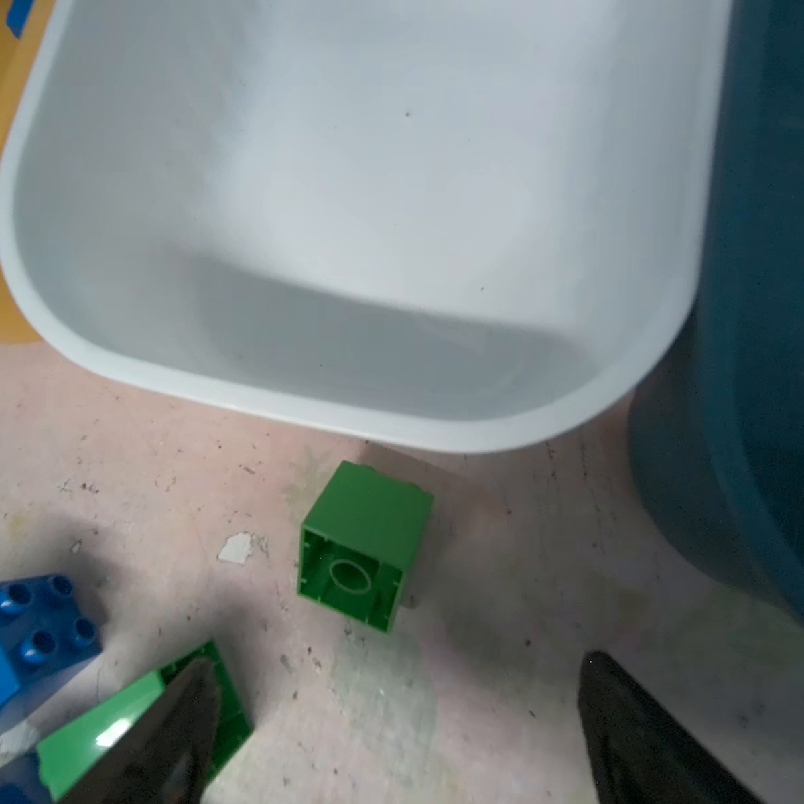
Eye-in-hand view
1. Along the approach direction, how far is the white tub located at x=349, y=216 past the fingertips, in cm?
12.1 cm
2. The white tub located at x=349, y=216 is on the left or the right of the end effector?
left
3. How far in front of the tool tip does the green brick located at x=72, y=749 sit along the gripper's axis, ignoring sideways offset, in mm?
11 mm
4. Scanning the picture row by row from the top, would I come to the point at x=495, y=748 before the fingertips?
no
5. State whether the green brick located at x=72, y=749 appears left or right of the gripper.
left
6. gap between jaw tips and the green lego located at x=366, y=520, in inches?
1.7 in
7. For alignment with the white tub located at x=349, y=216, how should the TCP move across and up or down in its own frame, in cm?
1.4 cm to the left; 7.4 cm up
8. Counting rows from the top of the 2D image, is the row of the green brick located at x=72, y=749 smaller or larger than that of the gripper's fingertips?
larger
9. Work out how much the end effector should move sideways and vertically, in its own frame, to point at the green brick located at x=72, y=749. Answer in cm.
8.6 cm to the left; 4.2 cm down
